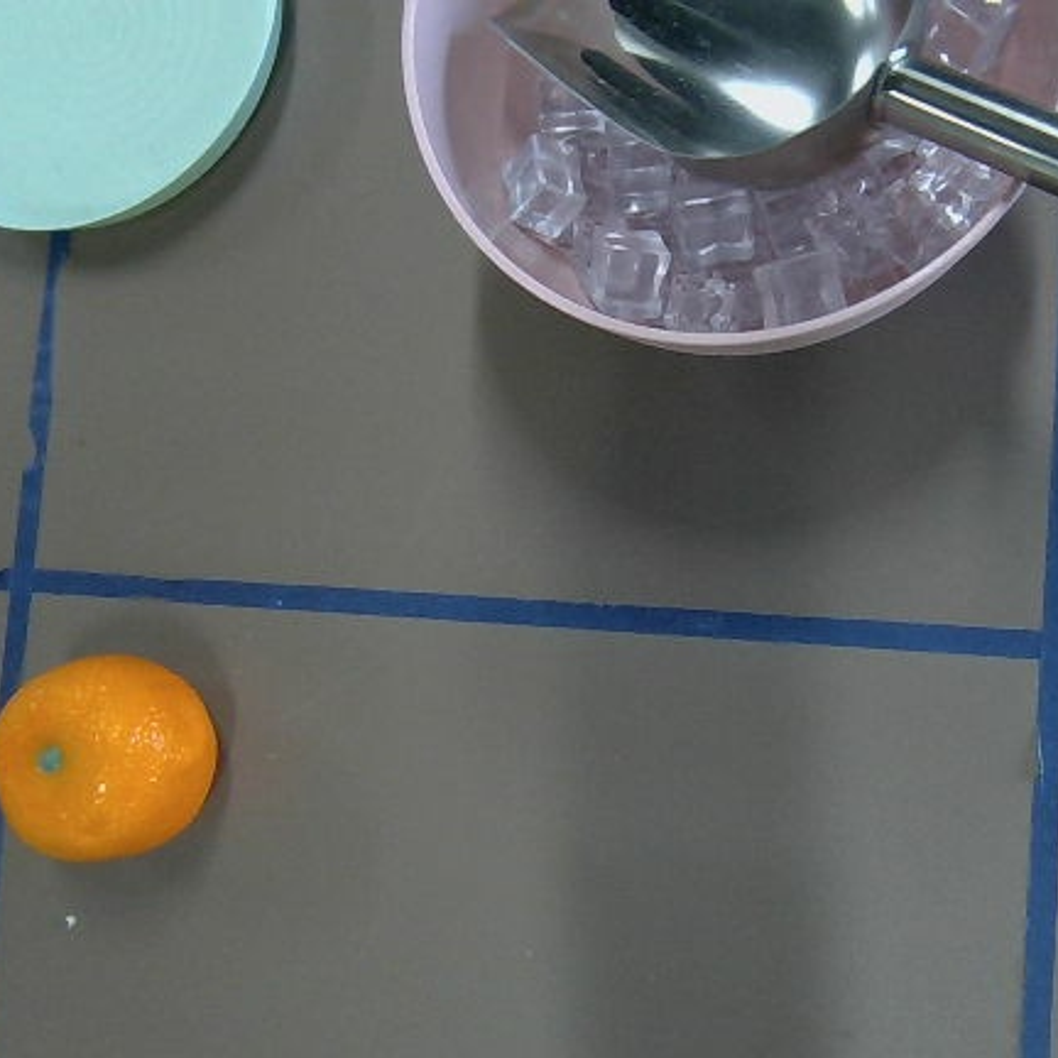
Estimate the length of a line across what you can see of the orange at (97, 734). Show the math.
True size ≈ 7.3 cm
Edges: (79, 659), (128, 856)
Size in the image = √((128 - 79)² + (856 - 659)²) = 203 px
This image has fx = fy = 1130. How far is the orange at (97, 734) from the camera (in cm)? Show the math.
Depth = focal length × true size / size in the image = 1130 × 7.3 / 203 = 40.6 cm
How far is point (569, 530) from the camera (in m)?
0.423
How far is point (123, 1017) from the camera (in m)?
0.437
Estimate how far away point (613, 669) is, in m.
0.417
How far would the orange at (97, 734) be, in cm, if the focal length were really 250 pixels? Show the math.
Depth = focal length × true size / size in the image = 250 × 7.3 / 203 = 9.0 cm
